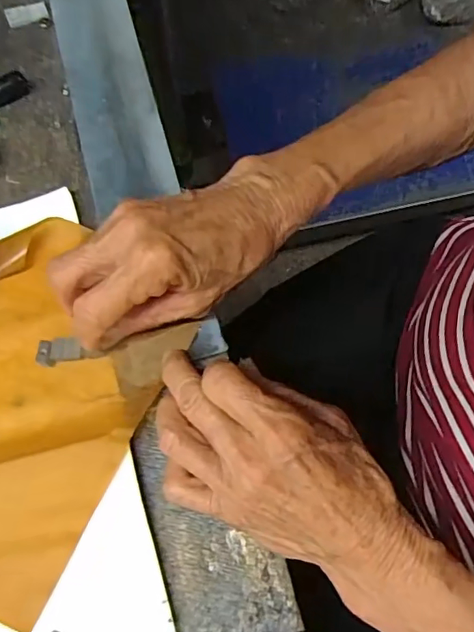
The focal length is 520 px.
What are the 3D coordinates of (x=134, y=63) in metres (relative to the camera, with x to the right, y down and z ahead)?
(-0.070, -0.172, 0.362)

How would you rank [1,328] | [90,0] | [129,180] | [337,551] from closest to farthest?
1. [337,551]
2. [1,328]
3. [129,180]
4. [90,0]

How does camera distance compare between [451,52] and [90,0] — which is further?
[90,0]

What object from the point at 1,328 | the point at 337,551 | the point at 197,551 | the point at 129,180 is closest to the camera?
the point at 337,551

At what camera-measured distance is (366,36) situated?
133.7cm

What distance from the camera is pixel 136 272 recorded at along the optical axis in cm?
22.8

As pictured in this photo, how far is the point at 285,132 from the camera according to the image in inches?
45.71

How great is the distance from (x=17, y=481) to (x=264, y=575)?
5.00 inches

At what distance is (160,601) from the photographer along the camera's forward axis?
0.24 metres

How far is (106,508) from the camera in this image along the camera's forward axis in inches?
9.79

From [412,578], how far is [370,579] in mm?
18

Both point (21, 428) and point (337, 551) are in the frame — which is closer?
point (337, 551)

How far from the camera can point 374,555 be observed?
0.739 feet

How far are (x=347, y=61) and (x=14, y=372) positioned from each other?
3.365ft

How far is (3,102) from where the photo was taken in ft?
1.17

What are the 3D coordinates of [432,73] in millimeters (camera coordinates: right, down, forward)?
(113, -140, 303)

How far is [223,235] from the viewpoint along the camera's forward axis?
24.6 cm

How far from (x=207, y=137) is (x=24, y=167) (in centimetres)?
84.7

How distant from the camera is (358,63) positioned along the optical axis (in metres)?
1.09

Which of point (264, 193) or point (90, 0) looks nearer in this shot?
point (264, 193)

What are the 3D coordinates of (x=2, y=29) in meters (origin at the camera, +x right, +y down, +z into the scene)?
(-0.169, -0.207, 0.386)

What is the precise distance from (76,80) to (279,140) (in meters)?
0.86

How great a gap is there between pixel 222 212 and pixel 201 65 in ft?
3.14
